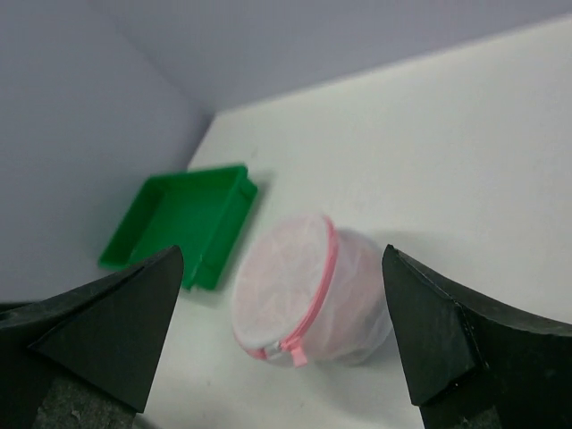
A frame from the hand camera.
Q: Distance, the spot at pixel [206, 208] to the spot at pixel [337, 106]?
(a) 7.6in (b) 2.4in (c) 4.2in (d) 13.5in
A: d
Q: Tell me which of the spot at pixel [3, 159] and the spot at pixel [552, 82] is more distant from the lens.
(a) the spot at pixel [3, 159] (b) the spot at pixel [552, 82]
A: a
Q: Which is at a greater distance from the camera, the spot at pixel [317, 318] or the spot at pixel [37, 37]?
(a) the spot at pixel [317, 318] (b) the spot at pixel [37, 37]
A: b
